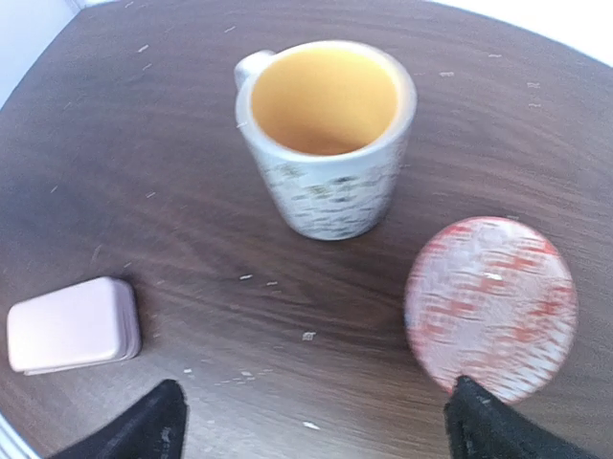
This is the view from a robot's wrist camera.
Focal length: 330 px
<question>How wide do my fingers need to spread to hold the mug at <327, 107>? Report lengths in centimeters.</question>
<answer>8.2 centimeters</answer>
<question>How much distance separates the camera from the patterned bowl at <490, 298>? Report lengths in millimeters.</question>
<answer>184 millimeters</answer>
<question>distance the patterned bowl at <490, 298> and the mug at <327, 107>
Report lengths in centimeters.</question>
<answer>16.5 centimeters</answer>
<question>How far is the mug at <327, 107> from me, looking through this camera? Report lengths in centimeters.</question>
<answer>20.6 centimeters</answer>
